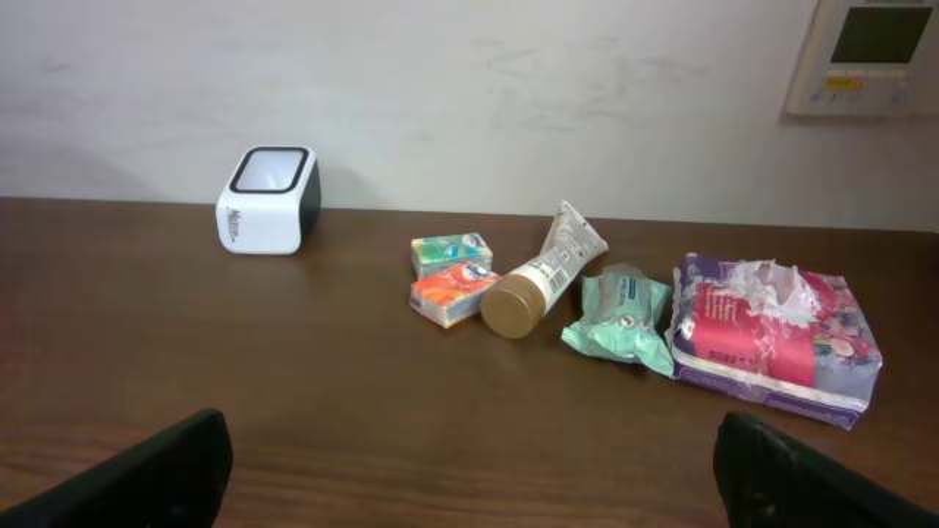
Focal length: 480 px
How far does the teal pouch near (611, 335) lie from the point of view of this shot (centimetres)?
about 35.0 cm
How far does the tan cap near (514, 299) lie from the point of view of this shot (centimetres)?
about 38.7 cm
What is the lateral distance, with direction, from the gripper tips to the teal pouch near (611, 335) (centimetres)?
10.6 cm right
Give the lateral move that would center the gripper on the tan cap near (514, 299). Use centimetres.
3.8 cm right
